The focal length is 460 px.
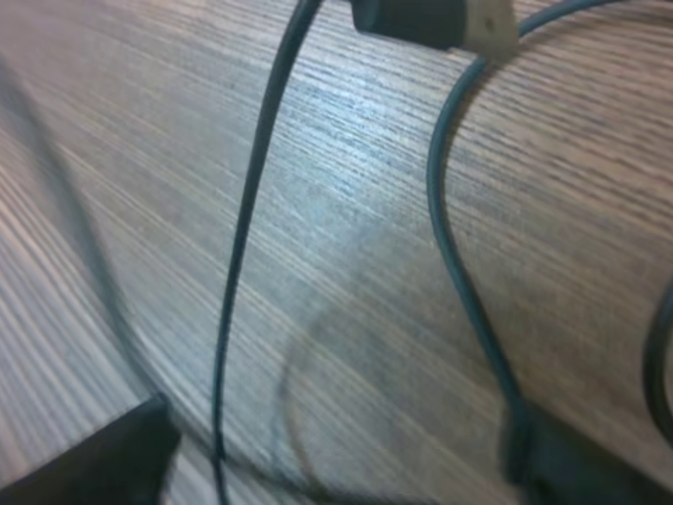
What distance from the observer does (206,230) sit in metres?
0.19

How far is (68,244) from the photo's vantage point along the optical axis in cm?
23.7

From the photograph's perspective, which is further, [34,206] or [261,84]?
[34,206]

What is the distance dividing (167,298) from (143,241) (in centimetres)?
3.2

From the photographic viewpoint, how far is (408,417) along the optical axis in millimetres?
139

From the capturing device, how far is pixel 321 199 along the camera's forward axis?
0.17 m

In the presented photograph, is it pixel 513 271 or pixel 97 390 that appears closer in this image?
pixel 513 271

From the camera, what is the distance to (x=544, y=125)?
13.5cm

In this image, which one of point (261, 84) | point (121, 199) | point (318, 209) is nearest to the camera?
point (318, 209)

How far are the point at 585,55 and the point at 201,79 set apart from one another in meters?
0.16

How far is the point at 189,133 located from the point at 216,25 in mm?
54

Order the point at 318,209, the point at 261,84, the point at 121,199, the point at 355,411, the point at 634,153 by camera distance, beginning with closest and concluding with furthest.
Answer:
the point at 634,153 < the point at 355,411 < the point at 318,209 < the point at 261,84 < the point at 121,199

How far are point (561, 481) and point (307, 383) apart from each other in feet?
0.32

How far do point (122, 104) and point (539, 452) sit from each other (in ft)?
0.80

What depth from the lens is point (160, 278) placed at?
0.20m

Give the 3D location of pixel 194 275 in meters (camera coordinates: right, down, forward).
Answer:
(-0.059, 0.010, 0.191)

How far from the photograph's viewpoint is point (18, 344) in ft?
0.80

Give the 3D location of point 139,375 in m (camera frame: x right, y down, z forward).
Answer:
(-0.084, 0.053, 0.196)

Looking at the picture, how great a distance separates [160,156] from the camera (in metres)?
0.21

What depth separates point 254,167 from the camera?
0.612 feet

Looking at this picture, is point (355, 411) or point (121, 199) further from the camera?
point (121, 199)

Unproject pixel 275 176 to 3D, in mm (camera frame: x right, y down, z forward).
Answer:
(-24, -30, 181)

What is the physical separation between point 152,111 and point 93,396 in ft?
0.45
